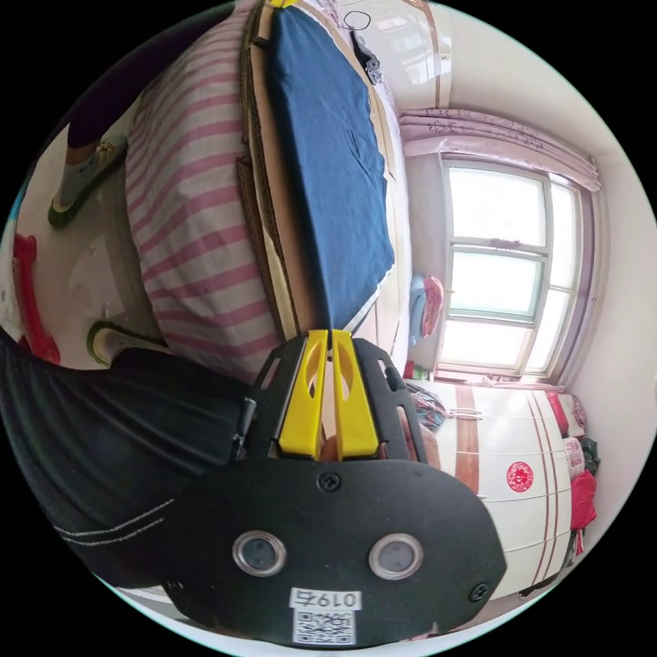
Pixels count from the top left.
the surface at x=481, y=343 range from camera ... 305.2 centimetres
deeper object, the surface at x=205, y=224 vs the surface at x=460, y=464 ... The surface at x=460, y=464
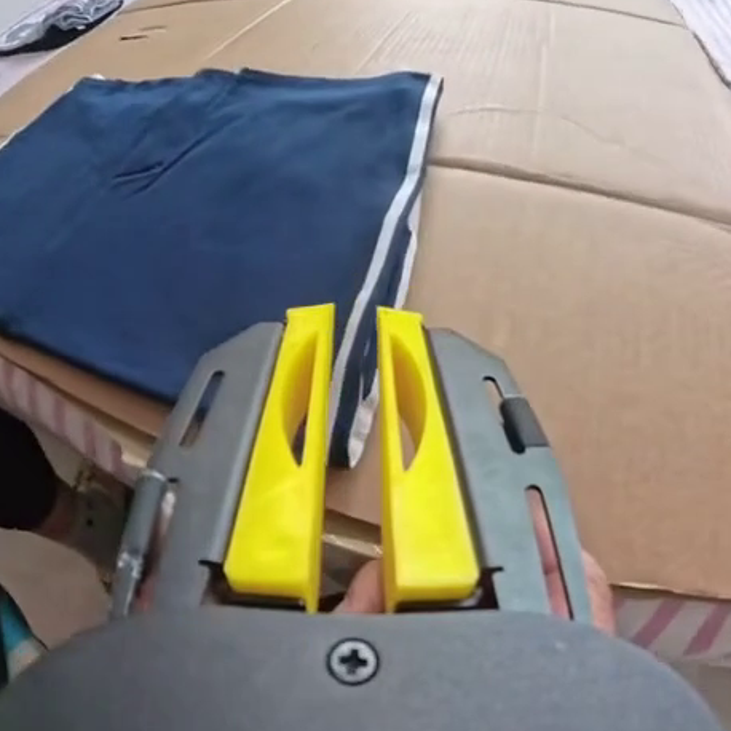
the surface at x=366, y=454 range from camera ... 32.1 centimetres
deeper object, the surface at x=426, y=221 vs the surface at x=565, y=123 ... The surface at x=565, y=123
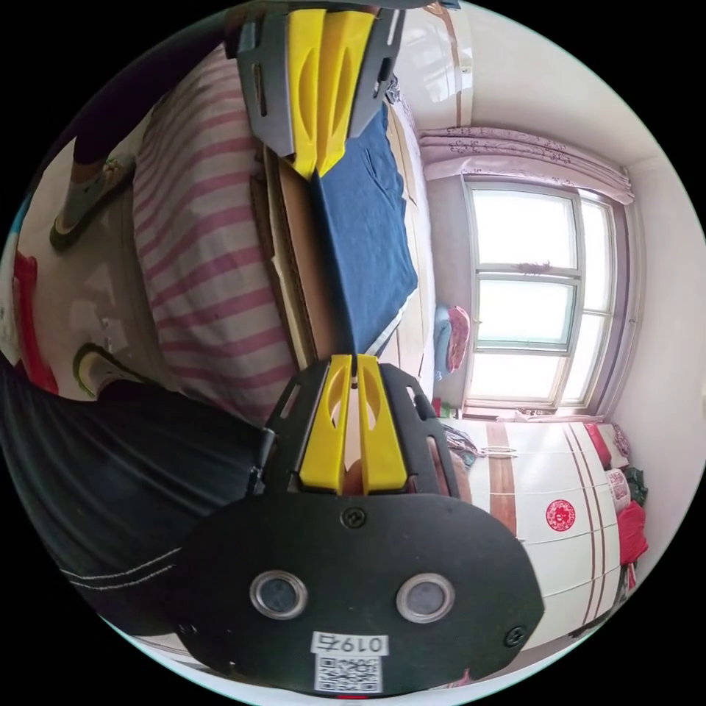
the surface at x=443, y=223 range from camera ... 236.7 centimetres
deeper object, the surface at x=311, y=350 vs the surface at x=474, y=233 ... The surface at x=474, y=233
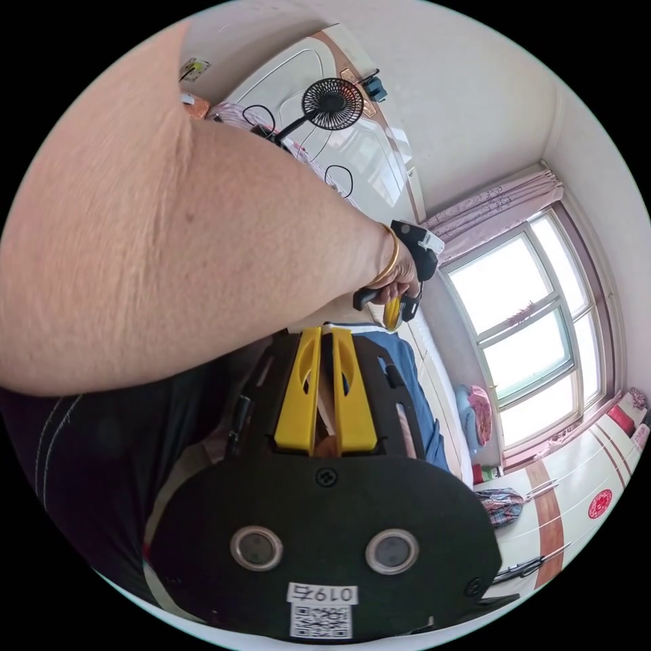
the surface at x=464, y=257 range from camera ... 262.2 centimetres
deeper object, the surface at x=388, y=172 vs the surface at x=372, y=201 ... The surface at x=372, y=201
